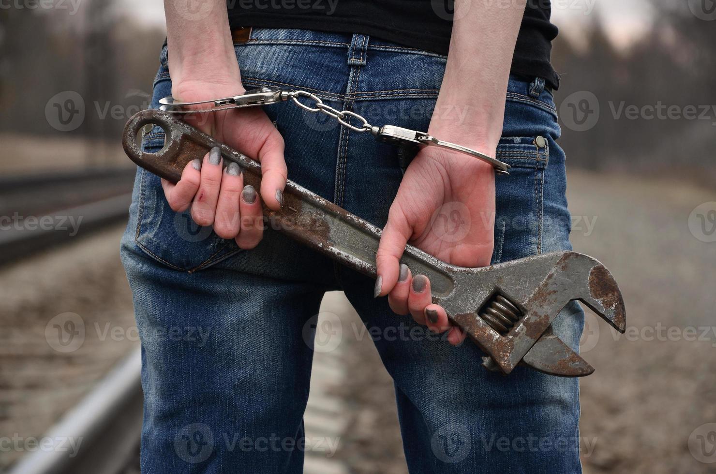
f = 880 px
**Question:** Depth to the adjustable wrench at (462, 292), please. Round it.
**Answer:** 63 cm.

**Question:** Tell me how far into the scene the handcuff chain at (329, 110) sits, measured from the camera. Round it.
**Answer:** 61 cm.

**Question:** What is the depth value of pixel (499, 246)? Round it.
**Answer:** 64 cm.

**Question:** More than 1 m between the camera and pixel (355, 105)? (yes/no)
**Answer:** No.

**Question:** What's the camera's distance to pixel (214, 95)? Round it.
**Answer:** 61 cm.

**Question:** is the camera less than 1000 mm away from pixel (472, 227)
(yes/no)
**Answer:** Yes.

